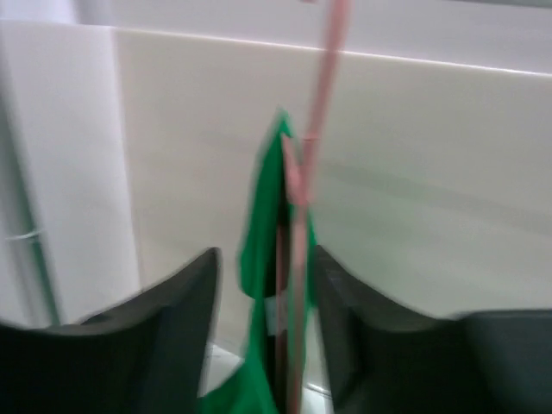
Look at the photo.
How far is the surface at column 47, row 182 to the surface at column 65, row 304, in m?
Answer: 0.221 m.
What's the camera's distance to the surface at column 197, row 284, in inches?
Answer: 4.3 in.
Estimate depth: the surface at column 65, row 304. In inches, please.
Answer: 22.7 in.
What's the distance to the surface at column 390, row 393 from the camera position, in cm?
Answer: 5.8 cm.
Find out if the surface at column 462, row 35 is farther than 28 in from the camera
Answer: Nope.
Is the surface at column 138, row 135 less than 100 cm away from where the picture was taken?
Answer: Yep.
